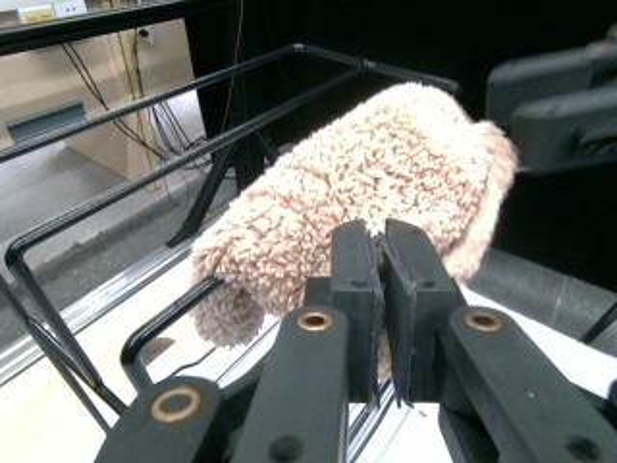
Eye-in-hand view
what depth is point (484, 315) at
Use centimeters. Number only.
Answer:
6.8
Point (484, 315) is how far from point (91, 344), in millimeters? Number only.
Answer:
440
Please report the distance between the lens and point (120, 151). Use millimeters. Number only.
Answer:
1630
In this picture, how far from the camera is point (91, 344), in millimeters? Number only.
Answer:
423
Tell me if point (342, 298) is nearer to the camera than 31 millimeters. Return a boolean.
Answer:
false
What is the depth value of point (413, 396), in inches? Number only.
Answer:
3.2
